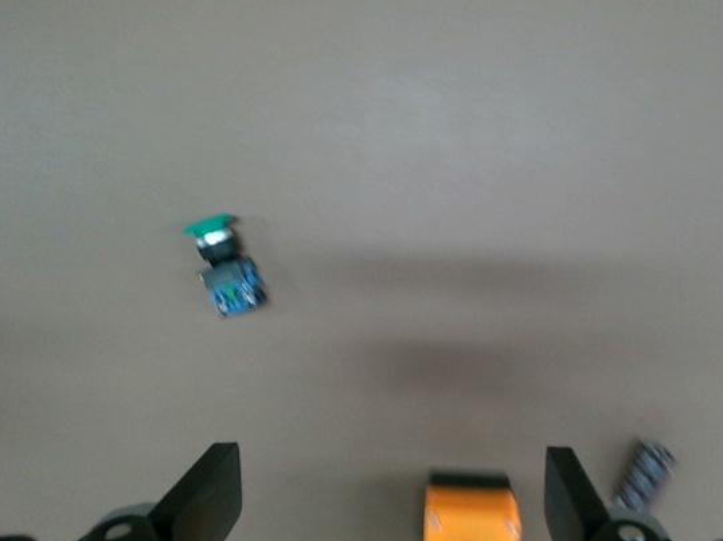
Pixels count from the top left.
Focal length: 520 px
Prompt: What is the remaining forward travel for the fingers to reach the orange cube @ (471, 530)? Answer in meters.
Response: About 0.223 m.

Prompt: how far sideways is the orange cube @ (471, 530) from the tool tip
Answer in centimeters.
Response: 4.3 cm to the right.

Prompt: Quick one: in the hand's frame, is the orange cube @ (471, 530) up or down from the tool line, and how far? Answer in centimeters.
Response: 17.2 cm down.

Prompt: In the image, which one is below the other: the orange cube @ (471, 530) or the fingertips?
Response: The orange cube @ (471, 530).

